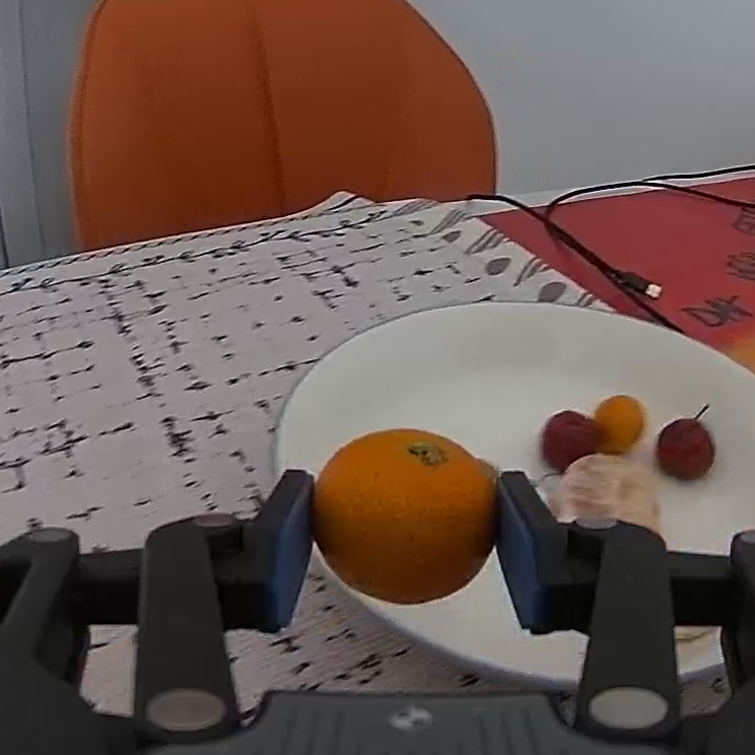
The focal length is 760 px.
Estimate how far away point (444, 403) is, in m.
0.314
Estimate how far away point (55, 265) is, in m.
0.440
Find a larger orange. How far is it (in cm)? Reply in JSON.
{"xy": [402, 499], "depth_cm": 13.2}
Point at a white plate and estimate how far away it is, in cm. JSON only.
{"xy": [480, 375], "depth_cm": 32.7}
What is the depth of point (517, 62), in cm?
119.6
